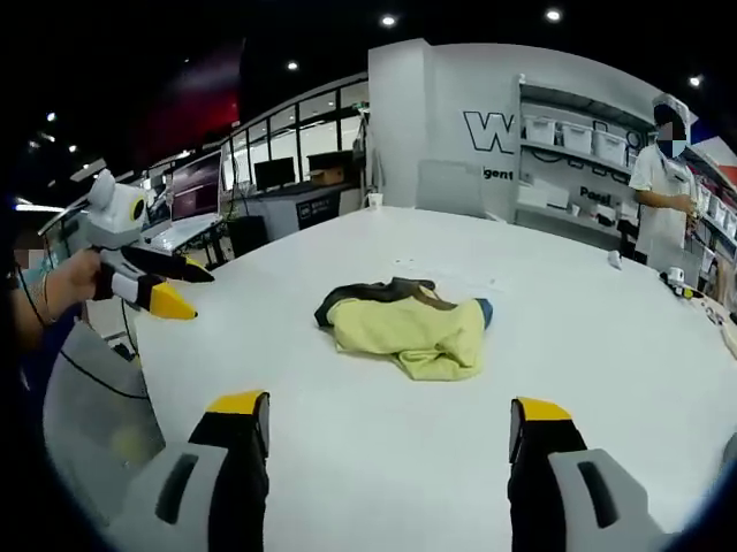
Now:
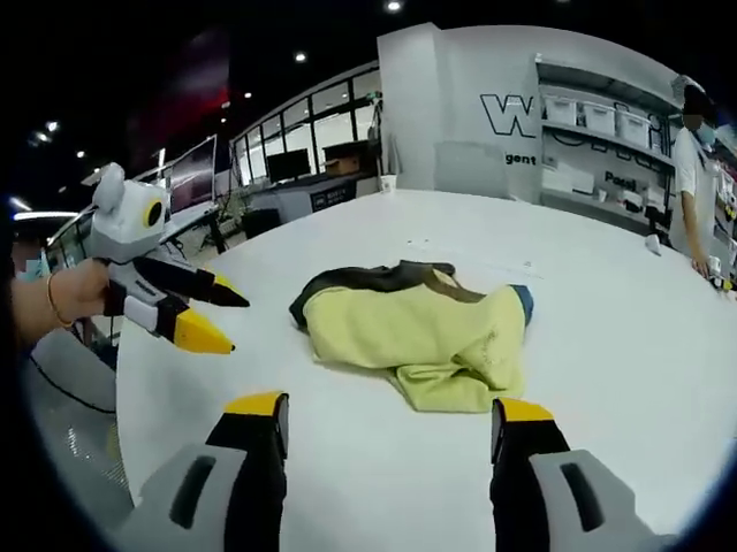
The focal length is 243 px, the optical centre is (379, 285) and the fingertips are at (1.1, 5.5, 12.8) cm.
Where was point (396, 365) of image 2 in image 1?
[398, 351]
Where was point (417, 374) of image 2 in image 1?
[412, 356]
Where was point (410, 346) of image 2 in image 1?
[407, 338]
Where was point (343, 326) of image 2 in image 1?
[359, 326]
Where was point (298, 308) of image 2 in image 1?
[322, 314]
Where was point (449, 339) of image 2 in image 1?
[432, 334]
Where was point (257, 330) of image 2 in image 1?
[285, 330]
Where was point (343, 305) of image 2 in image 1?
[358, 311]
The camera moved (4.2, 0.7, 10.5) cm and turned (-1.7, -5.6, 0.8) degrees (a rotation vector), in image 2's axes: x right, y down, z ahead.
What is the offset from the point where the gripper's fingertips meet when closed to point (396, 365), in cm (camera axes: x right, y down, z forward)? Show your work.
Same point in image 1: (398, 351)
Lens distortion: small
With the camera's turn undone = (398, 351) rotated by (1.7, 5.6, -0.8) degrees = (423, 344)
Parallax in x = 423 - 396 = 27 px
Pixels from centre = 423 - 379 = 44 px
Depth = (focal length × move right - pixels from centre × move ahead) / parallax = (243 × 4.2 - 44 × 10.5) / 27 = (1020.6 - 462) / 27 = 558.6 / 27 = 20.7 cm
Right of the camera ≈ 1.5 cm
Down from the camera ≈ 7.0 cm
Offset = (right, down, depth) - fingertips = (1.5, 7.0, 20.7) - (1.1, 5.5, 12.8) = (0.4, 1.5, 7.9) cm
Would the fingertips close on that exact spot? no
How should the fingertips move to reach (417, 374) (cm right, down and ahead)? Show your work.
Same point in image 1: (412, 356)
Lens distortion: small
With the camera's turn undone = (412, 356) rotated by (1.7, 5.6, -0.8) degrees = (437, 349)
Parallax in y = 349 - 374 = -25 px
Pixels from centre = 349 - 285 = 64 px
Depth = (focal length × move down - pixels from centre × move ahead) / parallax = (243 × 0.7 - 64 × 10.5) / (-25) = (170.1 - 672) / (-25) = -501.9 / (-25) = 20.1 cm
Right of the camera ≈ 3.3 cm
Down from the camera ≈ 7.8 cm
Offset = (right, down, depth) - fingertips = (3.3, 7.8, 20.1) - (1.1, 5.5, 12.8) = (2.2, 2.3, 7.3) cm
Would the fingertips close on that exact spot? no
